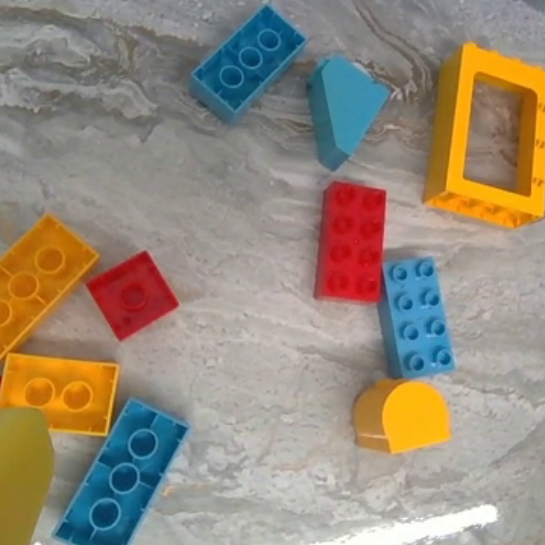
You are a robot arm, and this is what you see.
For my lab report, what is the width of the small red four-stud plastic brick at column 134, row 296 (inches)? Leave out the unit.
1.2
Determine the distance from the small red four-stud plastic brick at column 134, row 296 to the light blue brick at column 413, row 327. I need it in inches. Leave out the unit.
5.6
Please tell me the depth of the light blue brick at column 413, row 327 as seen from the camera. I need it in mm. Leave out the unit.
317
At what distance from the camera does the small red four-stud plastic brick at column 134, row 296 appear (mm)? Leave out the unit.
281
